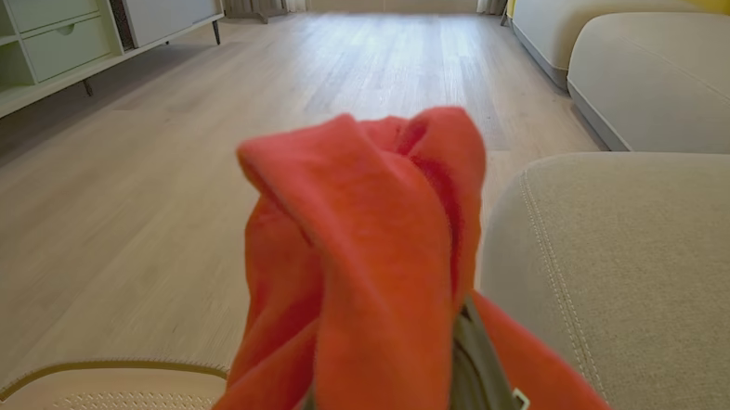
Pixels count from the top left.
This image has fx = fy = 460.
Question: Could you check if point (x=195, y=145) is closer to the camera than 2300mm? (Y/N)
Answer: Y

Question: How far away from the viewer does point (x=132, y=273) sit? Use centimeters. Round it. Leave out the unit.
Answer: 100

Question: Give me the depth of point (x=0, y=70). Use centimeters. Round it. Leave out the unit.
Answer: 151

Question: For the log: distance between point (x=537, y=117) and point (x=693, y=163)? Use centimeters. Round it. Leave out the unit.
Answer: 119

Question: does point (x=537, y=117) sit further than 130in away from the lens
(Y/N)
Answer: N

